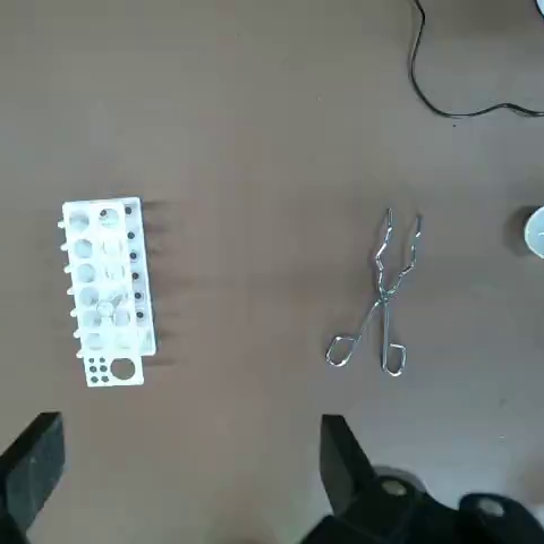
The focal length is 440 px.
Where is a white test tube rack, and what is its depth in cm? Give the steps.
Position in the image: (108, 291)
Endpoints: (98, 199), (119, 385)
Span in pixels = √((119 - 98)² + (385 - 199)²) = 187 px
Real span ≈ 22.5 cm
Distance = focal length × real span / span in pixels = 440 × 22.5 / 187 = 52.9 cm
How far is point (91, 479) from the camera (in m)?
0.684
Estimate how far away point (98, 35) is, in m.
0.535
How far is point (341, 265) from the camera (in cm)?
59.4
